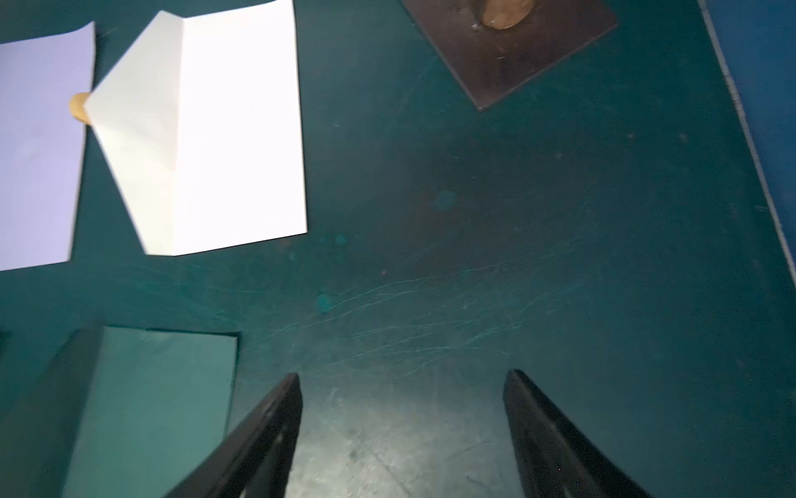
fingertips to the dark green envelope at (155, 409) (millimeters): 179 to the left, then 111 down, then 65 forward
